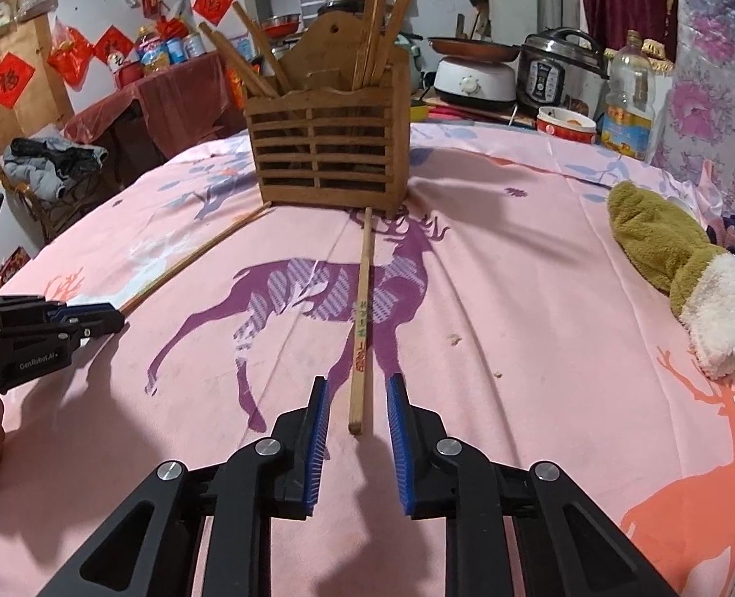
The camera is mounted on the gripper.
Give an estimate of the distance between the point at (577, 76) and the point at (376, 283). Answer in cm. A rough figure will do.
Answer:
~80 cm
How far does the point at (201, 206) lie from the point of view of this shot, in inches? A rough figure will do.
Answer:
~13 in
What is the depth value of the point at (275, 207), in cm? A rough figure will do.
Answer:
~31 cm
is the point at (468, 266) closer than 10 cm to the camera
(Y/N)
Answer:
N
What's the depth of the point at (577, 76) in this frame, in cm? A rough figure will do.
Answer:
~52 cm
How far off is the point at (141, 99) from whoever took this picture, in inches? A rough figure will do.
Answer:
~43 in
